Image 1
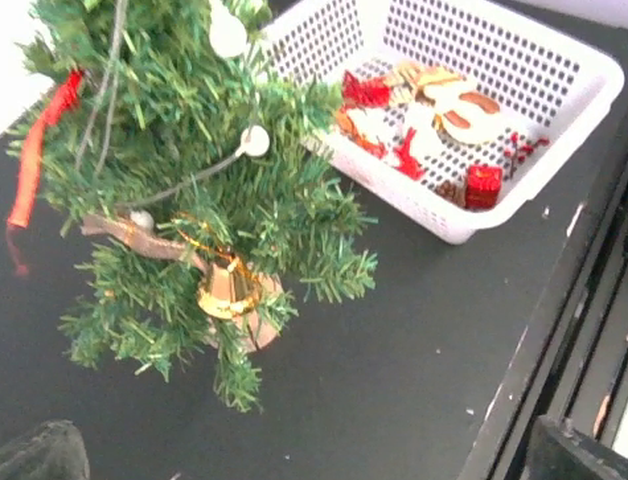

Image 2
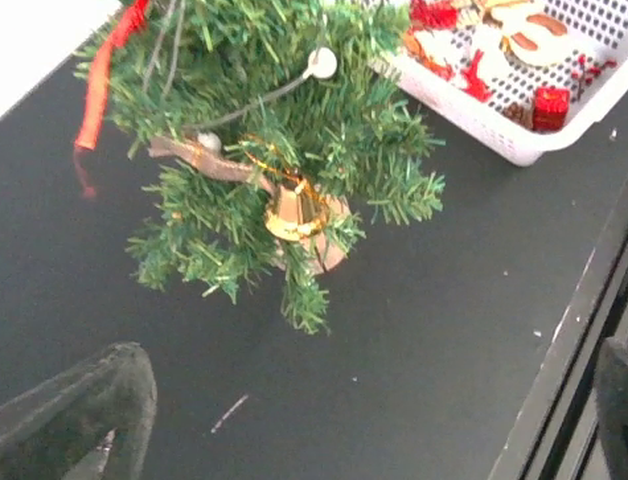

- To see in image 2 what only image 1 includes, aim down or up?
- Up
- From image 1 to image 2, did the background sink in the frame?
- No
